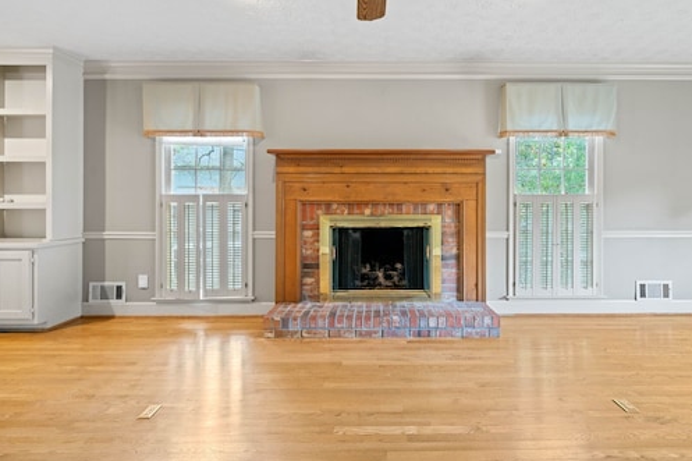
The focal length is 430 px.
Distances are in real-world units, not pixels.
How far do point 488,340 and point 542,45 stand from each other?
2.43 m

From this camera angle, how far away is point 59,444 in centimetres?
205

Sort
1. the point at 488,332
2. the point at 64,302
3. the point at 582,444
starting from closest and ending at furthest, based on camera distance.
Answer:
the point at 582,444
the point at 488,332
the point at 64,302

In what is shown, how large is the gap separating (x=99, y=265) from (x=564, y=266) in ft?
14.3

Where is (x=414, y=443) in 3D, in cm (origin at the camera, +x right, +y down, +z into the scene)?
(31, 94, 194)

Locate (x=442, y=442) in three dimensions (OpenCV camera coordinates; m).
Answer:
(0.43, 0.94, 1.94)

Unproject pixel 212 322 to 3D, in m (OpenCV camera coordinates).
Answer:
(-1.17, 0.81, 3.97)

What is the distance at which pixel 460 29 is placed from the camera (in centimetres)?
310

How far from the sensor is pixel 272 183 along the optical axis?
13.4 ft

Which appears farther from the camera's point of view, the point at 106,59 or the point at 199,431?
the point at 106,59

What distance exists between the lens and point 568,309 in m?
3.94

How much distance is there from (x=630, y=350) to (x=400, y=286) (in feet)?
6.24

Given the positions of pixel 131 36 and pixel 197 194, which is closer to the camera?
pixel 131 36

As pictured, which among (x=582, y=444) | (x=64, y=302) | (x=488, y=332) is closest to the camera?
(x=582, y=444)

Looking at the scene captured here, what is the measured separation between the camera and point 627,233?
12.7 feet

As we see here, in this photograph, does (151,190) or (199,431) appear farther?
(151,190)

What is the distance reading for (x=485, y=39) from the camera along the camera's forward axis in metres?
3.27

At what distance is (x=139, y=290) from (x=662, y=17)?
15.8 ft

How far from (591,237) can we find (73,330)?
4.62 m

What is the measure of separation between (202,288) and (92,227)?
1.19 meters

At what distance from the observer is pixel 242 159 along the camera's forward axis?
4.09 metres

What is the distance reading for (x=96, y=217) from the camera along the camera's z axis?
4209mm

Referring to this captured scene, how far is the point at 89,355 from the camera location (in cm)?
318
